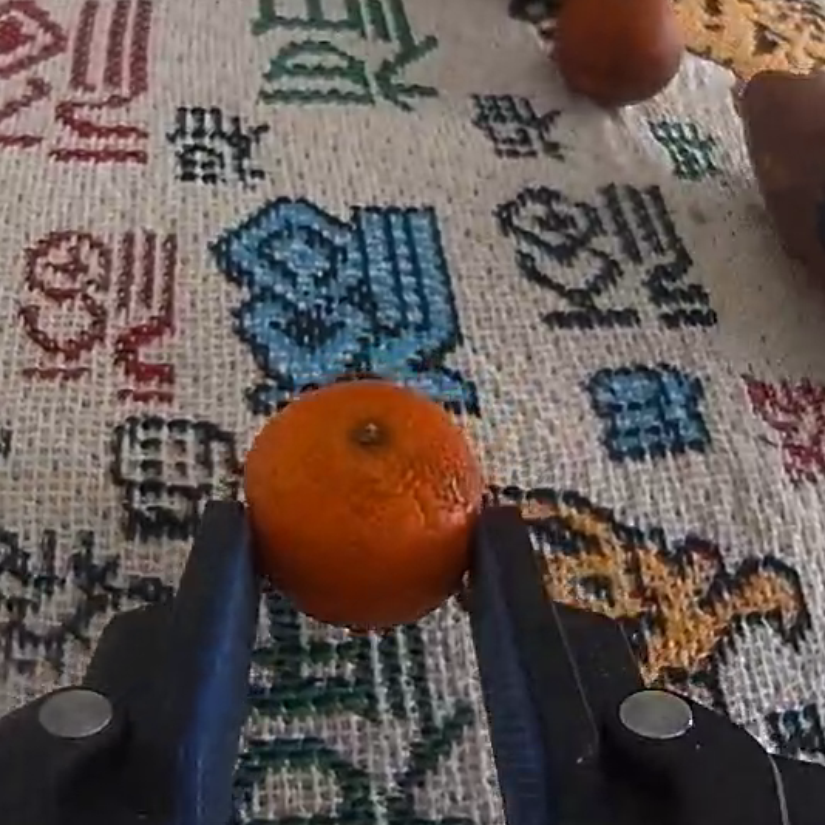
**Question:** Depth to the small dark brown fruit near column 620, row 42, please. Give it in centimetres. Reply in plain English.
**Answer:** The distance from the camera to the small dark brown fruit near column 620, row 42 is 20.6 cm.

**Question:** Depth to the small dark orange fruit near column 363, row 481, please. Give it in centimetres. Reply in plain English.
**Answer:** The distance from the camera to the small dark orange fruit near column 363, row 481 is 10.8 cm.

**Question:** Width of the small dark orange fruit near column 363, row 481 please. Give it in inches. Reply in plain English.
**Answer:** The small dark orange fruit near column 363, row 481 measures 1.1 in across.

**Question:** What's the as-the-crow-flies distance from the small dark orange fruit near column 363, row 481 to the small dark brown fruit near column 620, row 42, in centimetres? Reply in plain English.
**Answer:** Going straight from the small dark orange fruit near column 363, row 481 to the small dark brown fruit near column 620, row 42 covers 13.9 cm.

